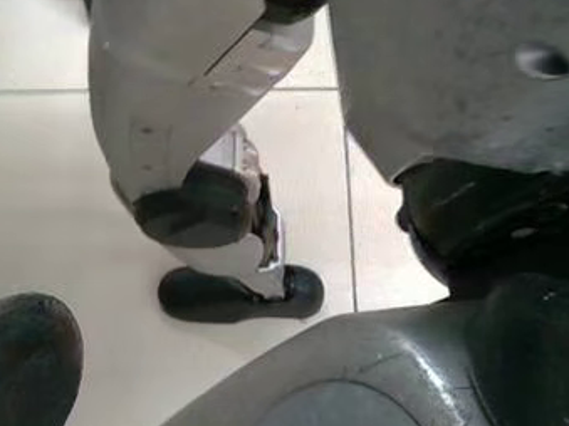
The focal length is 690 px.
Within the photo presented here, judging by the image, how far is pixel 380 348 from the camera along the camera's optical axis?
0.122 meters

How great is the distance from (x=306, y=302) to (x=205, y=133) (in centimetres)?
37.1

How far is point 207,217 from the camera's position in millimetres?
479

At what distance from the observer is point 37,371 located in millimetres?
83

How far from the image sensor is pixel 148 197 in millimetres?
470

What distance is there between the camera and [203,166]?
467 millimetres

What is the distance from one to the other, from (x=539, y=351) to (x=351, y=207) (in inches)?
28.42

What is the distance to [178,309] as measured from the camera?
734 millimetres

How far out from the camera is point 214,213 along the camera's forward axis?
47.7 cm

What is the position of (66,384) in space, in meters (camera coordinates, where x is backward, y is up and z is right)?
(-0.095, -0.025, -0.031)

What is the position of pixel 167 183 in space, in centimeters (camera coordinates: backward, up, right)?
(-45.4, 2.0, -7.8)

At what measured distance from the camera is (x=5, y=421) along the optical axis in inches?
2.86

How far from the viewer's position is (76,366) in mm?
100

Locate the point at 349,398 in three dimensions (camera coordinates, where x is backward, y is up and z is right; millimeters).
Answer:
(-123, -33, 12)
